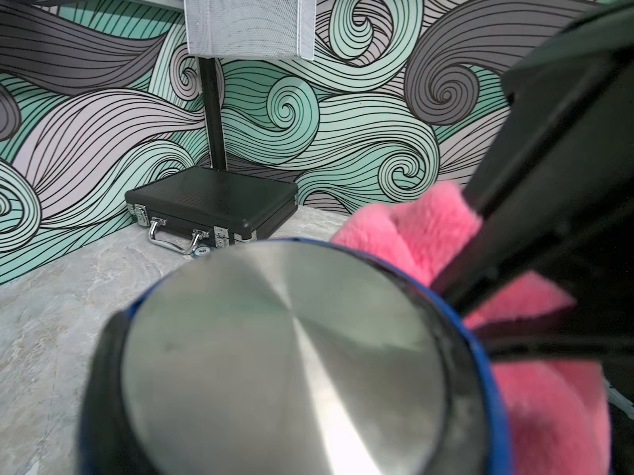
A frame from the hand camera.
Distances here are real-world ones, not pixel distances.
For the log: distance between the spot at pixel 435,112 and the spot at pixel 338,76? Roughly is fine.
200 mm
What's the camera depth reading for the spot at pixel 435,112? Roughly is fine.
530 mm
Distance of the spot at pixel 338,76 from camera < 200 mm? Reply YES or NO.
NO
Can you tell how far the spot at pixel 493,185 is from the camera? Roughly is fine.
75 mm
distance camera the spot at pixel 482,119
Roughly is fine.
509 mm
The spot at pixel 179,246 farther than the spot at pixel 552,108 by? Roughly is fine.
392 mm
